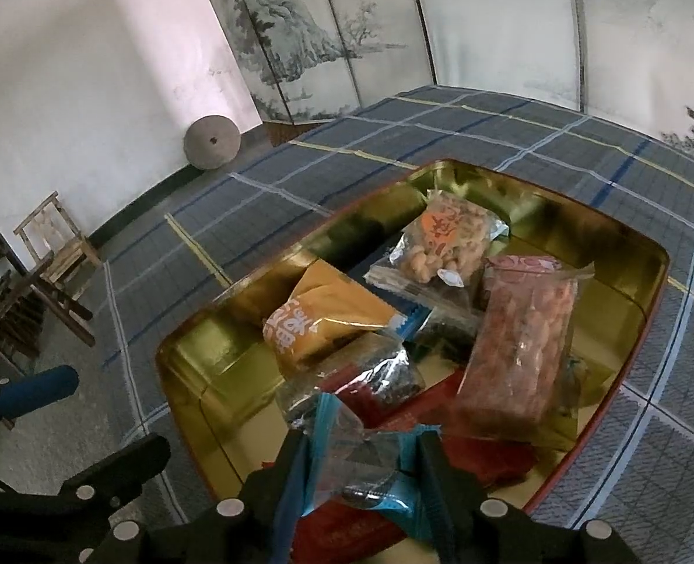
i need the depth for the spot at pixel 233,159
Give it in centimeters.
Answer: Approx. 273.2 cm
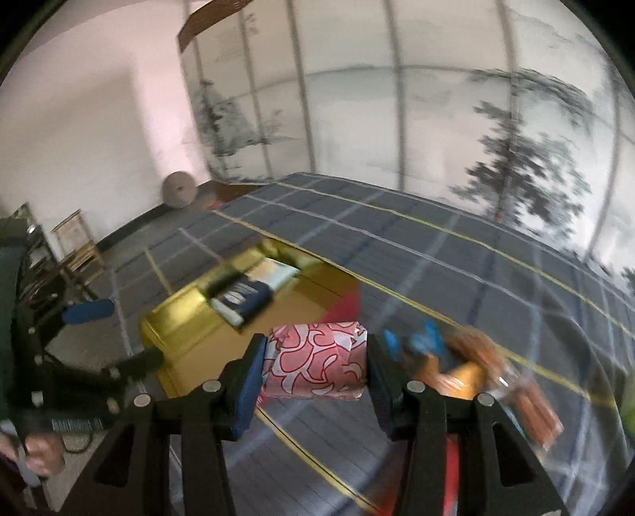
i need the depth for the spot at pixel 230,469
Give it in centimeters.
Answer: Approx. 16.4 cm
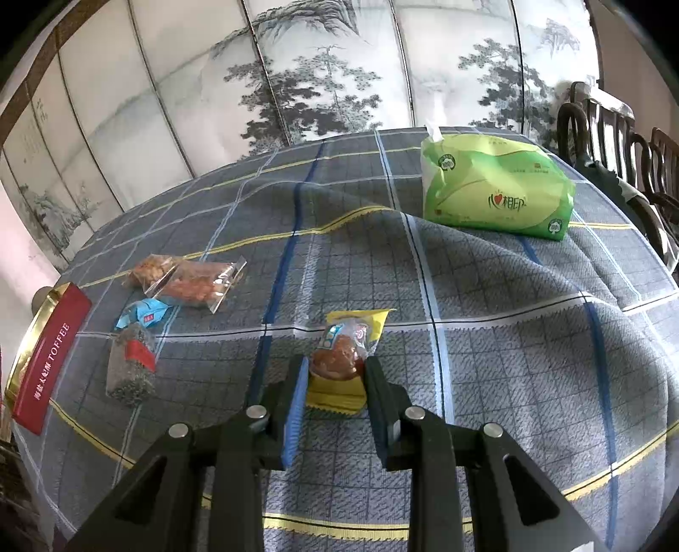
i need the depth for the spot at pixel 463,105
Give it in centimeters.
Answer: Approx. 72.6 cm
